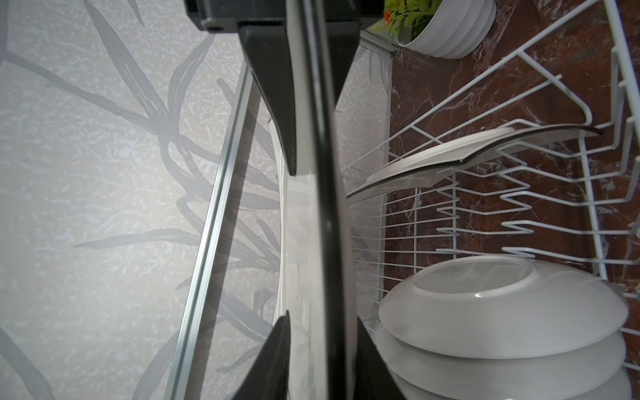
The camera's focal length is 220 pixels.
<question>remaining fingertip advance to the plate @ (481, 306)? Answer in centimetres. Tell me briefly.</question>
<answer>Approximately 6.2 cm.</answer>
<question>Is the plate @ (481, 306) located on the left relative to the gripper in this image? Yes or no?</question>
<answer>No.</answer>
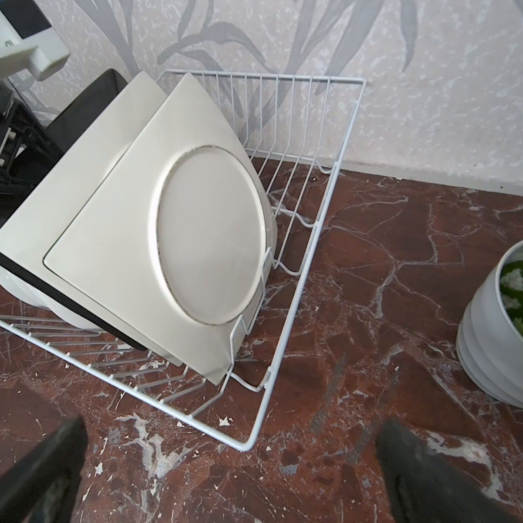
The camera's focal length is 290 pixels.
<question>remaining fingertip advance to the white flower pot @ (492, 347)? Answer in centimetres. Tell me briefly.</question>
<answer>Approximately 12.3 cm.</answer>
<question>Is the white flower pot located on the left relative to the gripper in this image? Yes or no?</question>
<answer>No.</answer>
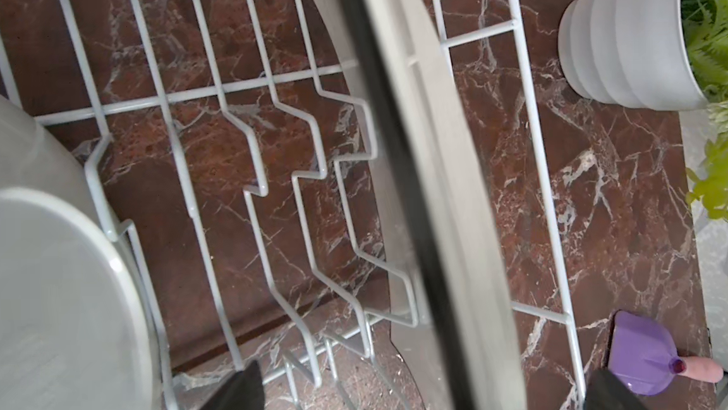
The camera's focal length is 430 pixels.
<question>remaining fingertip advance to the white flower pot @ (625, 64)? Answer in centimetres. Tell me briefly.</question>
<answer>Approximately 25.2 cm.</answer>
<question>Is the white flower pot located on the left relative to the gripper in this image? Yes or no?</question>
<answer>No.</answer>
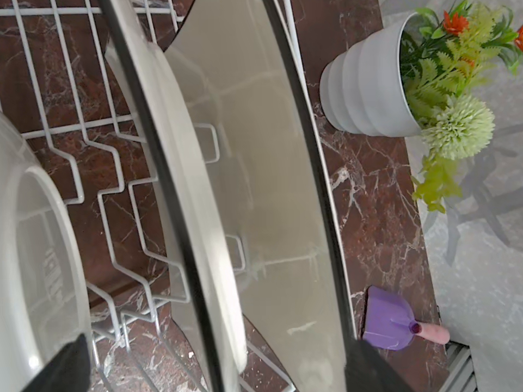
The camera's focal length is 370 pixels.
<question>remaining fingertip advance to the dish rack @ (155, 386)? Answer in centimetres. Tell me briefly.</question>
<answer>Approximately 13.9 cm.</answer>
<question>Is the dish rack located on the left relative to the gripper in this image? Yes or no?</question>
<answer>Yes.</answer>
